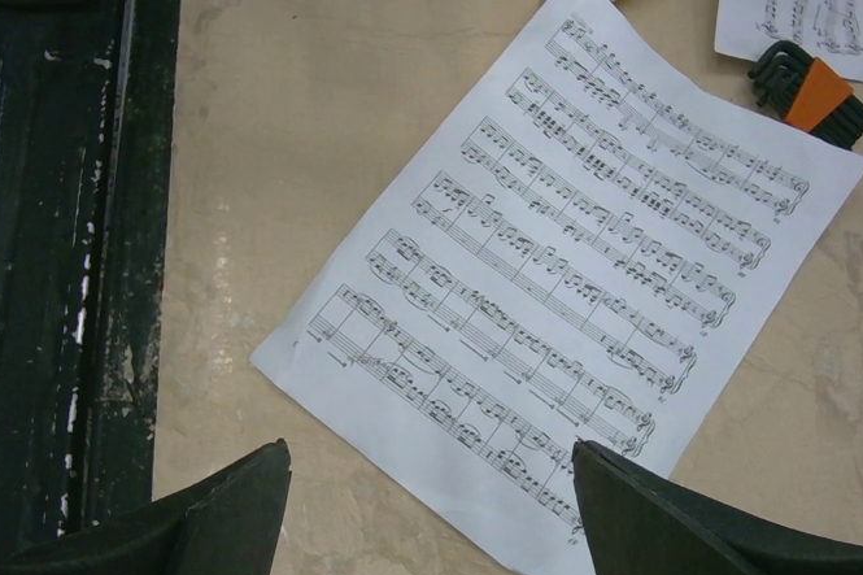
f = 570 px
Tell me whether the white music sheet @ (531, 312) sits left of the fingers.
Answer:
no
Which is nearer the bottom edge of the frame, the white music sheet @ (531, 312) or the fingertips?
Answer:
the fingertips
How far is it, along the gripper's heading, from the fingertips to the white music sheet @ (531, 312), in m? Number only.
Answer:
0.145
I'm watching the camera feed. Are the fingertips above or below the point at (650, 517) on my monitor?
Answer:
above
